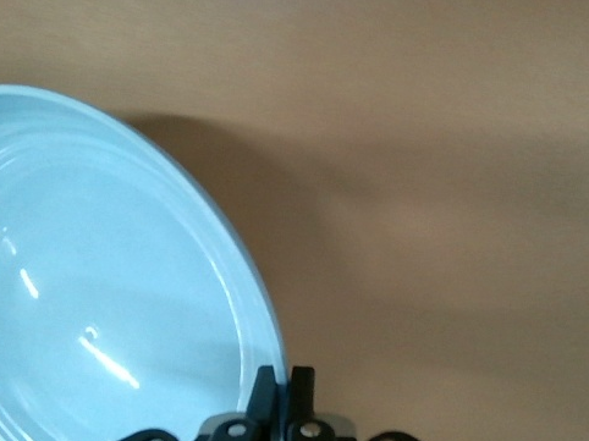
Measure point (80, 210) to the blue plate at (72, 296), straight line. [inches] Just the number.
1.3
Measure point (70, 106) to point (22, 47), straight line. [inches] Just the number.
4.1
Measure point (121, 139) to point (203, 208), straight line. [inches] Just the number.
1.3
